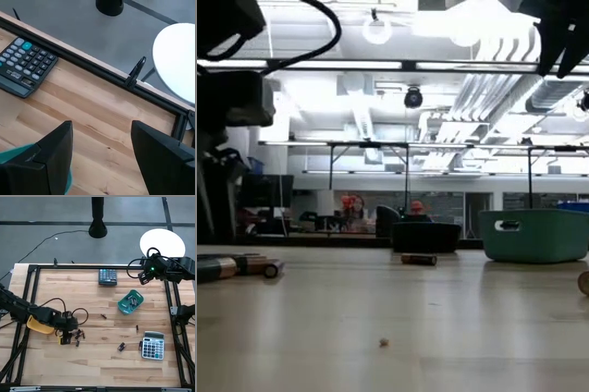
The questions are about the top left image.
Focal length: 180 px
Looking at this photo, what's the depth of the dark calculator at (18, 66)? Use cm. Around 38.3 centimeters.
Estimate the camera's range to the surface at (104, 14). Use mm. Around 1583 millimeters.
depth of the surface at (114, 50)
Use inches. Around 57.8 inches.
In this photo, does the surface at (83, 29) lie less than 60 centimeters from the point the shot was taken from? No.
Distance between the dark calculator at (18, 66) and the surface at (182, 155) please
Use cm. Around 39.0 centimeters.
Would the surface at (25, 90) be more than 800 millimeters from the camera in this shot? No.
